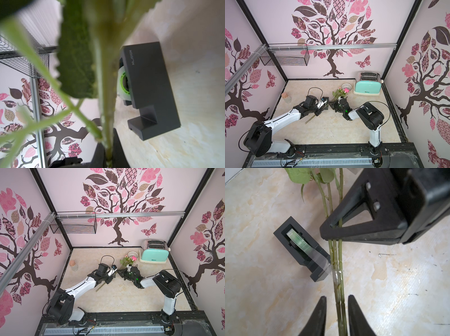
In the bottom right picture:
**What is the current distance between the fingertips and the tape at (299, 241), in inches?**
~4.0 in

